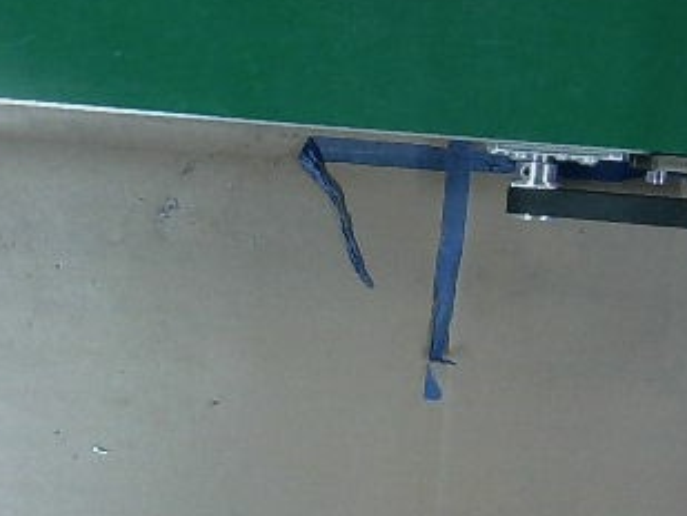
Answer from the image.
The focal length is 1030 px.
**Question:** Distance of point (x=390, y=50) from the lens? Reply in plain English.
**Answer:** 35.3 cm from the camera.

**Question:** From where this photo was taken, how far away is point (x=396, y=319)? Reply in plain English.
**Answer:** Around 43.2 cm.

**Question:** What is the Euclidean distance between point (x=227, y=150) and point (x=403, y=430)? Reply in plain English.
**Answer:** approx 13.8 cm

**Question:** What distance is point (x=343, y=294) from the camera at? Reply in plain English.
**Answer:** Close to 43.1 cm.

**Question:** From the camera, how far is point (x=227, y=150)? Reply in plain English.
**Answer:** That's 42.4 cm.

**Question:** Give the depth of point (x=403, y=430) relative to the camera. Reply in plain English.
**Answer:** Estimated at 43.7 cm.

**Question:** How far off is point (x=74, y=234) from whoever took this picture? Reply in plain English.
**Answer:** Point (x=74, y=234) sits about 42.8 cm away.

